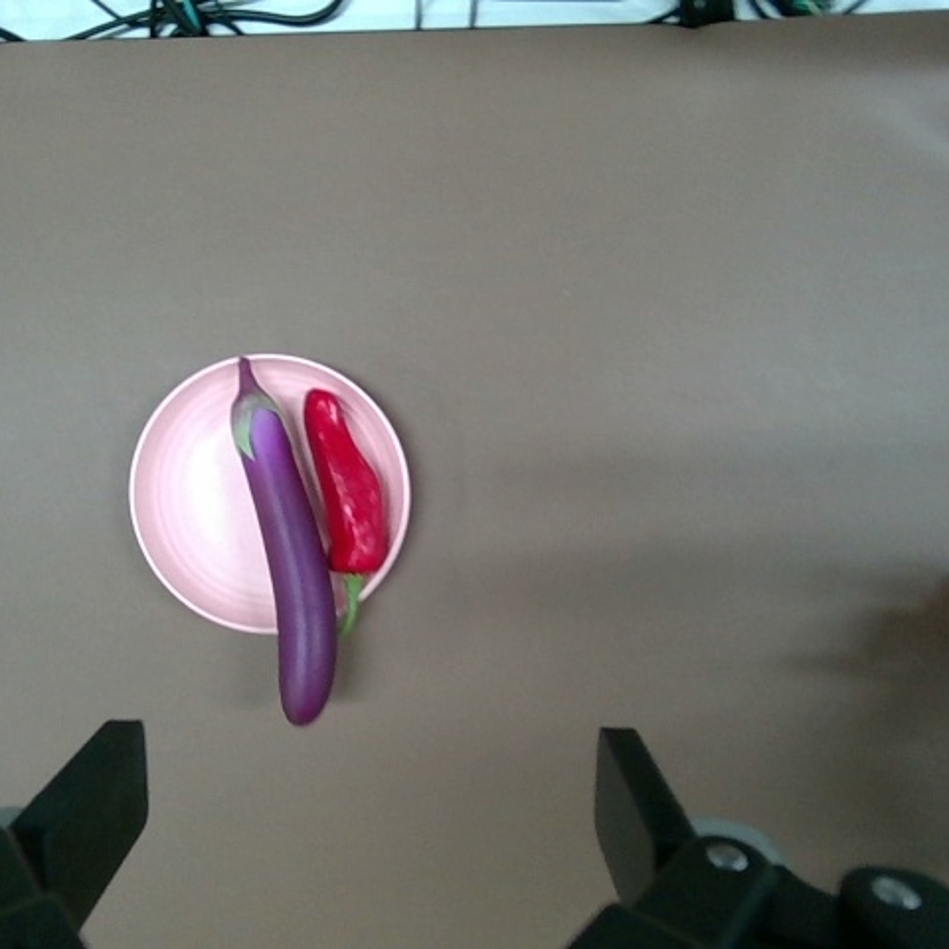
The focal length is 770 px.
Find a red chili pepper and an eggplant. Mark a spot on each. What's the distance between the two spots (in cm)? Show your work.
Red chili pepper: pixel (346, 475), depth ≈ 53.0 cm
Eggplant: pixel (285, 515), depth ≈ 51.5 cm
Difference across the image ≈ 4.8 cm
Depth difference = 53.0 − 51.5 = 1.5 cm
Distance = √(difference across the image² + depth difference²) = √(4.8² + 1.5²) = 5.0 cm
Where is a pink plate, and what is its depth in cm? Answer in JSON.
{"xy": [192, 513], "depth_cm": 56.5}
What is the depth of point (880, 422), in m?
0.57
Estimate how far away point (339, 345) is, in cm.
56.6
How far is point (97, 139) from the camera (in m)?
0.56
